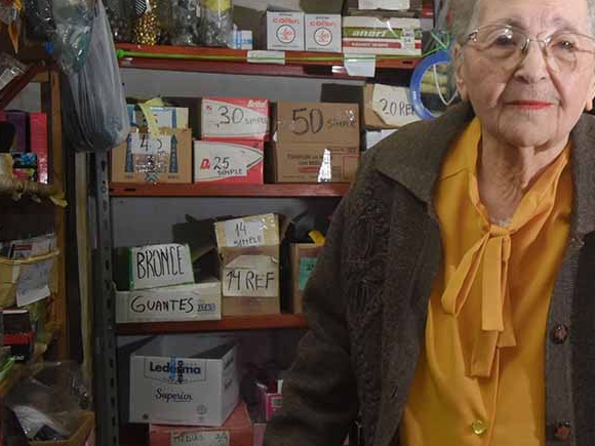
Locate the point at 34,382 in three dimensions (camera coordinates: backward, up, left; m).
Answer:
(-2.47, -0.45, 0.73)

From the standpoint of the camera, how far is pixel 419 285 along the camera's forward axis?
129 centimetres

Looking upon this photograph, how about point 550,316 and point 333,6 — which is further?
point 333,6

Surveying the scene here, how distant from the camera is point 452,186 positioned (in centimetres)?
137

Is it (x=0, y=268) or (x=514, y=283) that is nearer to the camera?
(x=514, y=283)

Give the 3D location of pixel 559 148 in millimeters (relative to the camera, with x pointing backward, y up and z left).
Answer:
(-1316, 121, -422)

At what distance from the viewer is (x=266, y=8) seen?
3.45m

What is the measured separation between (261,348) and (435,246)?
2320 millimetres

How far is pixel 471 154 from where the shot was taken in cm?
138

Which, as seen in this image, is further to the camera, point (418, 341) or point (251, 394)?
point (251, 394)

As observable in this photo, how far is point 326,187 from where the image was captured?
118 inches

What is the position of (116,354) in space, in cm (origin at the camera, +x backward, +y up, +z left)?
(-327, -50, 67)

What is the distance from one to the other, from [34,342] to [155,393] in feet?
2.28

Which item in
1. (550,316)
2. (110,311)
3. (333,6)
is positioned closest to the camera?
(550,316)

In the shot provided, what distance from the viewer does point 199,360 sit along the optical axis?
2.93m

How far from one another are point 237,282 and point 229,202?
58cm

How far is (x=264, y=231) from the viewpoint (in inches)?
119

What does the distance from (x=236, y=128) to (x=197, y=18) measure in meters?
0.40

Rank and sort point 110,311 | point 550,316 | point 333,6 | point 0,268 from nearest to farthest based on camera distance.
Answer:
point 550,316
point 0,268
point 110,311
point 333,6

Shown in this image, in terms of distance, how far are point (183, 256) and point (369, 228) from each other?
171 centimetres

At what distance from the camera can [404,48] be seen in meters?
2.99

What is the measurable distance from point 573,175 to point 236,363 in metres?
2.23

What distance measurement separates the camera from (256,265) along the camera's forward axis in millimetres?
3009
